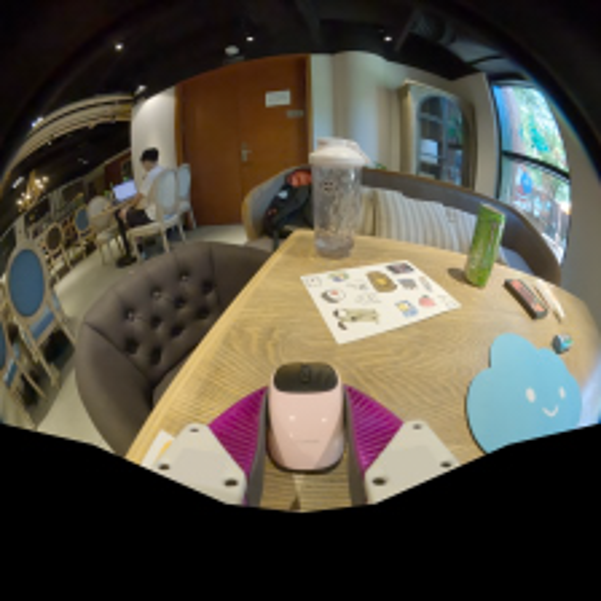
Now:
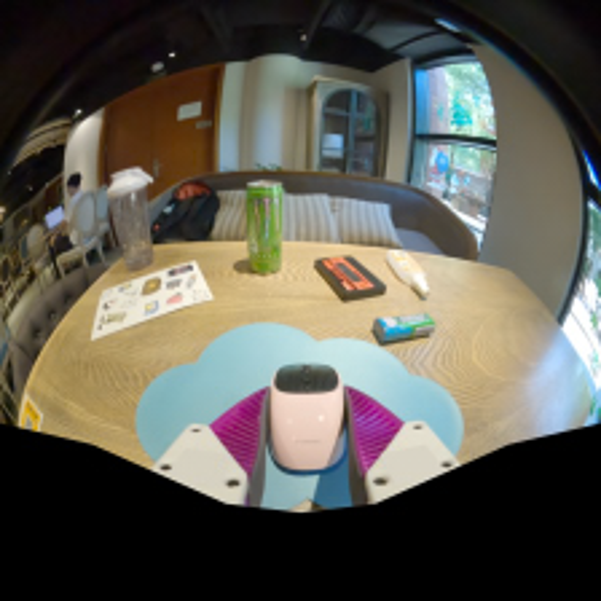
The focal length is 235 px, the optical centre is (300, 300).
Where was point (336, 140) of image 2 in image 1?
[431, 146]
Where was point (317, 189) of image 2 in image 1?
[434, 196]
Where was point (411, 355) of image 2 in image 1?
[567, 359]
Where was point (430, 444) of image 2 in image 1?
on the gripper
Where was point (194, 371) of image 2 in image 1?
[494, 373]
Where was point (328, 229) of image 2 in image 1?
[451, 238]
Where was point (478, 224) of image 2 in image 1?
[560, 249]
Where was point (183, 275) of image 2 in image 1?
[408, 273]
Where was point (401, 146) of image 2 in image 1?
[489, 160]
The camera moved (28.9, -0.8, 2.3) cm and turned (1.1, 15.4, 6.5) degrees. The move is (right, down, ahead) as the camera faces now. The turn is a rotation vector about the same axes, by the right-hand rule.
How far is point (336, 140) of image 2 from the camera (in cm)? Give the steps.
Match in image 1: (431, 146)
Lens distortion: too large to triangulate
Estimated depth ≈ 201.9 cm
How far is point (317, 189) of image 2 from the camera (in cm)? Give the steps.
Match in image 1: (434, 196)
Lens distortion: too large to triangulate
Estimated depth ≈ 128.0 cm
